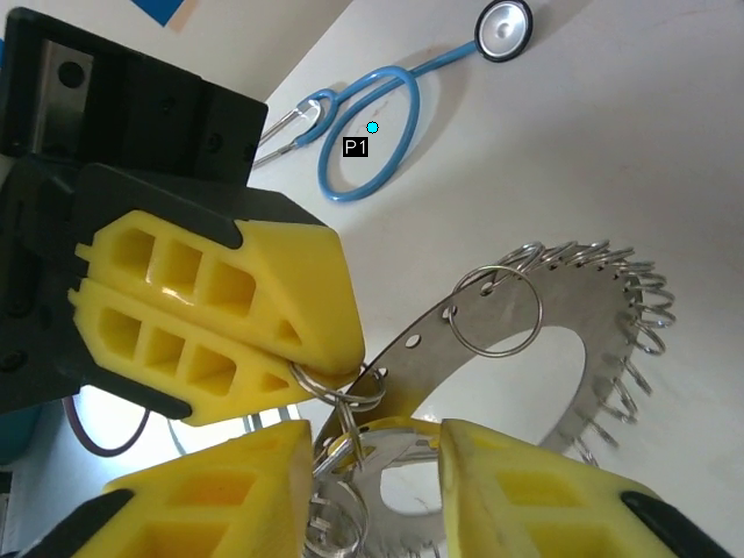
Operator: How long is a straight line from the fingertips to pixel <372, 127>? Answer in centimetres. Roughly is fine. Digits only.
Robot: 37
